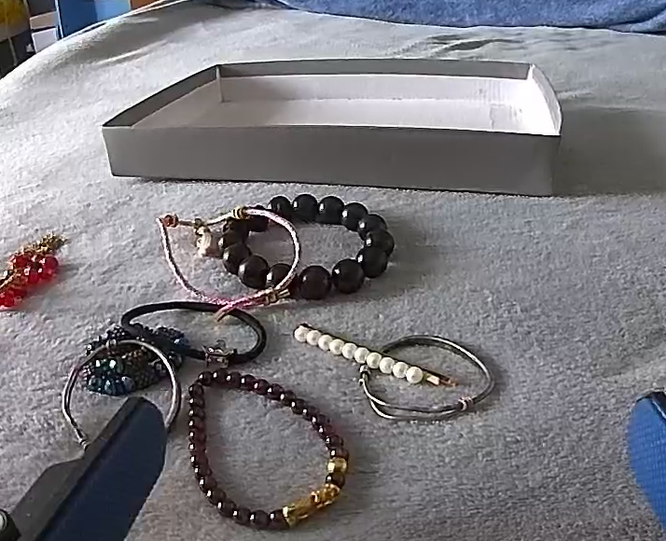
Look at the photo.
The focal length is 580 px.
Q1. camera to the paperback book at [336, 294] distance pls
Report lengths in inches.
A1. no paperback book visible

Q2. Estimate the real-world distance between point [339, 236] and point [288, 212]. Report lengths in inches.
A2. 1.4 inches

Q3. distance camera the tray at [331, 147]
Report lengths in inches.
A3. 12.7 inches

